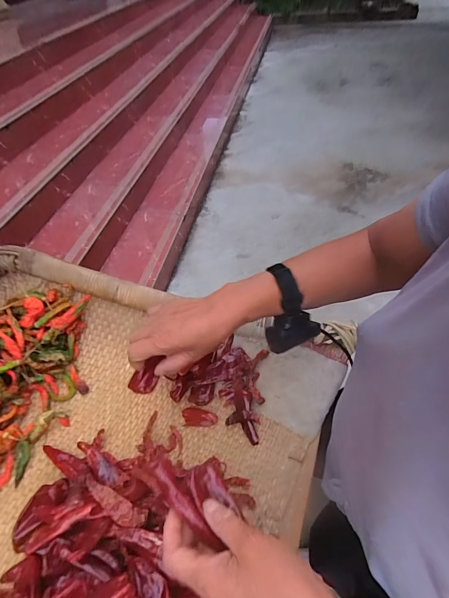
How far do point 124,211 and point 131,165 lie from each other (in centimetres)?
47.1

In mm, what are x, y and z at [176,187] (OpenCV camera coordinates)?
(-345, -794, 2286)

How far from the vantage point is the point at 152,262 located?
5.519 ft

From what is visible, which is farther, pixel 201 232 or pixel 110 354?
pixel 201 232

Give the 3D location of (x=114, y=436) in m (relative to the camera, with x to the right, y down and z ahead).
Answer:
(-0.166, 0.207, 0.482)

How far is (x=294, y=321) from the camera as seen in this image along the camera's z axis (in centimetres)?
38.4

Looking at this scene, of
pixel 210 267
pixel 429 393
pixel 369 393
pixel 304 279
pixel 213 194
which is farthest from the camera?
pixel 213 194

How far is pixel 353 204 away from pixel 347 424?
2.194 meters

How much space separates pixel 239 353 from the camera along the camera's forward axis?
0.516 meters

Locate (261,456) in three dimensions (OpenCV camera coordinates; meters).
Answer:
(0.049, 0.211, 0.428)

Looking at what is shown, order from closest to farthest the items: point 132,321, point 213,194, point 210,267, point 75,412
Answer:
point 75,412
point 132,321
point 210,267
point 213,194

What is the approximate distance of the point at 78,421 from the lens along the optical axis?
50.0 cm

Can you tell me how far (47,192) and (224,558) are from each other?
1.775 metres

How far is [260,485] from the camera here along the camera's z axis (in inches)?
15.78

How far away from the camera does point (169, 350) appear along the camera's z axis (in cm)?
36.8

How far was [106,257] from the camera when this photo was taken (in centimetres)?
163.5

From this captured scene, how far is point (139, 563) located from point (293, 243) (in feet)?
6.576

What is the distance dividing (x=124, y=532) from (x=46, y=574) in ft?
0.270

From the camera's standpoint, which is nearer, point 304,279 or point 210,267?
point 304,279

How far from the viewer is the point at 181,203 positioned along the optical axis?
2271 millimetres

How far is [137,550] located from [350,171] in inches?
110.37

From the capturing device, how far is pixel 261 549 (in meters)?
0.246
